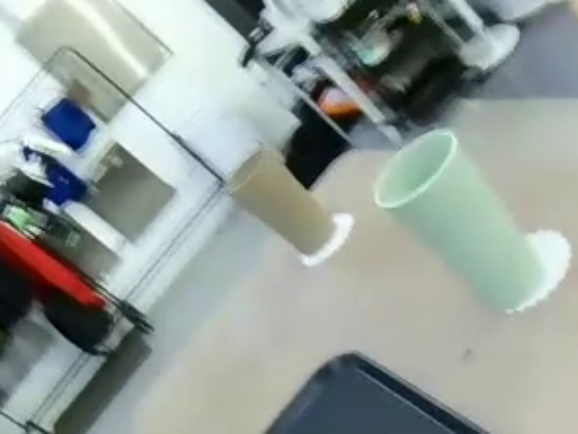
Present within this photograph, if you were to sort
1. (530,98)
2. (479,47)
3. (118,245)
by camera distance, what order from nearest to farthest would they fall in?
1. (530,98)
2. (479,47)
3. (118,245)

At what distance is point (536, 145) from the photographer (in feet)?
7.943

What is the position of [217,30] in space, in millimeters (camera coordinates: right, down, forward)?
(-439, -1190, 4368)

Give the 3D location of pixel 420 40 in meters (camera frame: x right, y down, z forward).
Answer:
(0.582, -0.799, 3.065)

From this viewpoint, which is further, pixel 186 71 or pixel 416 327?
pixel 186 71

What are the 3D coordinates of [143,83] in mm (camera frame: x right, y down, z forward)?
(-876, -835, 4226)

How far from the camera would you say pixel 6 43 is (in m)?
3.904

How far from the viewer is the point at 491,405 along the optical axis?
0.556m

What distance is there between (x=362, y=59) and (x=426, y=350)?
255.1cm

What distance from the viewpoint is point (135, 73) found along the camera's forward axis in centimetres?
420.4

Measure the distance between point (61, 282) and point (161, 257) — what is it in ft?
2.225

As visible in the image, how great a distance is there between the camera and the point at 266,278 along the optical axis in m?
1.075

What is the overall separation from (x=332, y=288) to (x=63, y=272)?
3.352m

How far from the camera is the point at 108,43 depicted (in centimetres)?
412.8

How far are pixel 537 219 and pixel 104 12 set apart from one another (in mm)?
3880

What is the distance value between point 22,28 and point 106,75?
0.592 m

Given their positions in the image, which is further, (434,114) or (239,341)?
(434,114)

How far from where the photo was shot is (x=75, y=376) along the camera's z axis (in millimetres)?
4245

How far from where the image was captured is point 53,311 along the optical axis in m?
3.958

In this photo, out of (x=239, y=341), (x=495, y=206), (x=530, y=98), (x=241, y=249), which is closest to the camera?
(x=495, y=206)

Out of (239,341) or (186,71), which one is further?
(186,71)

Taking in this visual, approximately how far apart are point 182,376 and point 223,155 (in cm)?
343.9

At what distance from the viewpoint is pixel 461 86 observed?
10.479 feet
